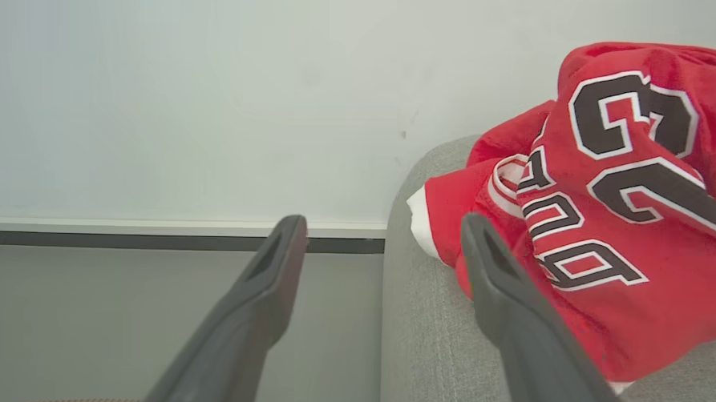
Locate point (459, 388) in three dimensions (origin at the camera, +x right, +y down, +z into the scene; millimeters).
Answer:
(59, 111, 222)

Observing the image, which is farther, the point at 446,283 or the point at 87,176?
the point at 87,176

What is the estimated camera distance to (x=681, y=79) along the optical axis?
177 millimetres

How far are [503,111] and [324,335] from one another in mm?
424

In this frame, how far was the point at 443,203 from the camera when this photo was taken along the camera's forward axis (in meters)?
0.28

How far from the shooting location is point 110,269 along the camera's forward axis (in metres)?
0.74

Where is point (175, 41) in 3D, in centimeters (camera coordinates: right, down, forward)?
(-23.0, -20.2, 52.5)

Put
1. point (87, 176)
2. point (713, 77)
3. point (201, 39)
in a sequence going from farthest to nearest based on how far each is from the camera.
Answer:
point (87, 176)
point (201, 39)
point (713, 77)

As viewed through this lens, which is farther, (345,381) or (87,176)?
(87,176)

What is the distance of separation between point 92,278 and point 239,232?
0.898 ft

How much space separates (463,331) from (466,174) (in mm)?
115

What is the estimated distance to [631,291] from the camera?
0.17 m

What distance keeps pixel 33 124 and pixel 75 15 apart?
20.6 centimetres

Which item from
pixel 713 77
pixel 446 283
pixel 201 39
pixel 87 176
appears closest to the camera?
pixel 713 77

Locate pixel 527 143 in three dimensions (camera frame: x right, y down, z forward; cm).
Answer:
(13.1, -4.5, 29.4)

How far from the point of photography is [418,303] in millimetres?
292

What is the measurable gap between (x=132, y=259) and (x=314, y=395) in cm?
44.1

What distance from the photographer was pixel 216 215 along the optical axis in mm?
697

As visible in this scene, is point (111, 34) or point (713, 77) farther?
point (111, 34)

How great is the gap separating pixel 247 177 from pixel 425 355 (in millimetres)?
464

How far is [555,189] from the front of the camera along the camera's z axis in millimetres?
210

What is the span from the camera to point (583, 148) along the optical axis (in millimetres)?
190

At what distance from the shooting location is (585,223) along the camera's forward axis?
7.77 inches
